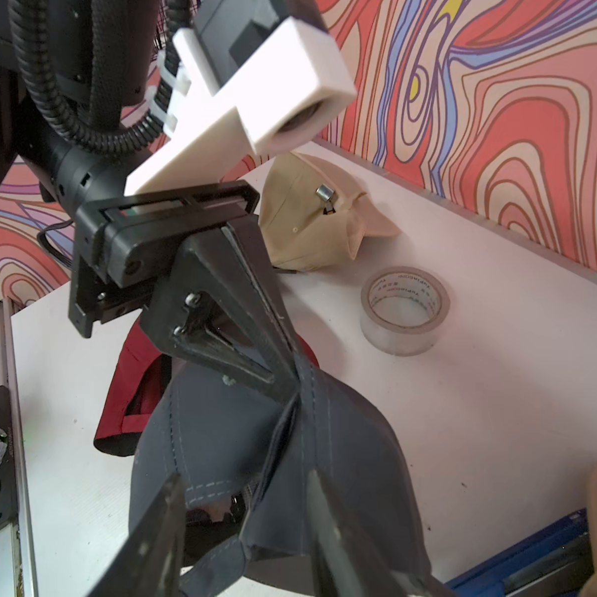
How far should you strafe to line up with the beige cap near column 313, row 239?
right 3.2 inches
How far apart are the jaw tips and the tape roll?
~16.5 inches
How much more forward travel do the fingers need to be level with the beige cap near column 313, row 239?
~14.4 inches
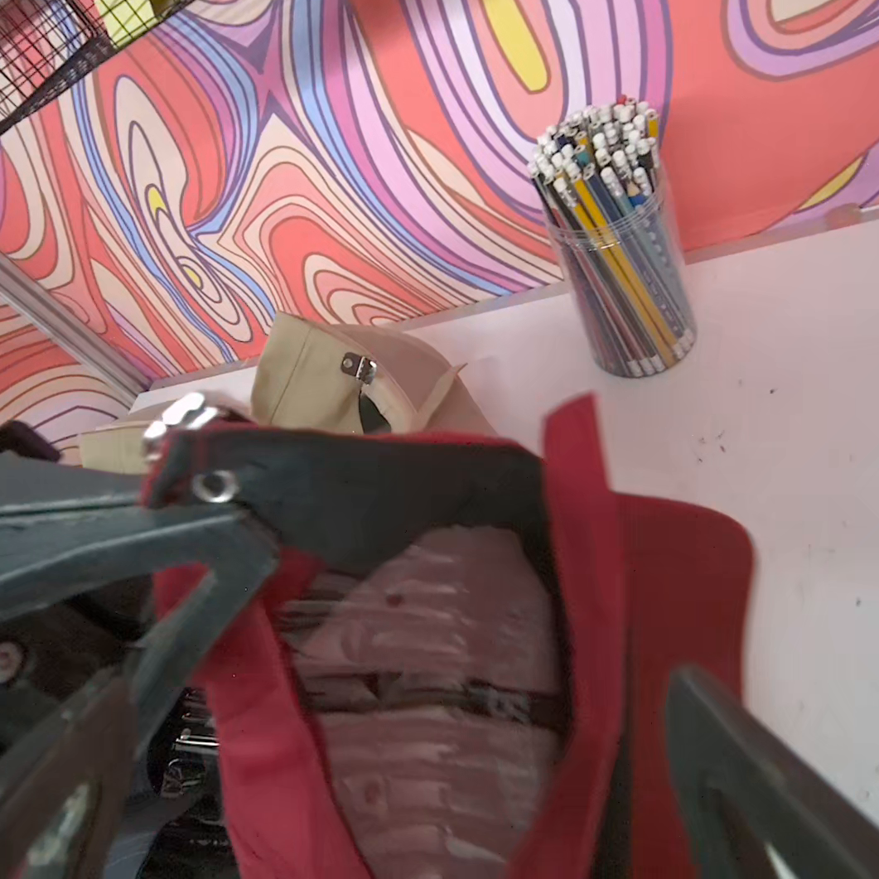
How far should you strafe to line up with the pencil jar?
right 5.6 inches
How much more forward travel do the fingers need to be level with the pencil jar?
~12.5 inches
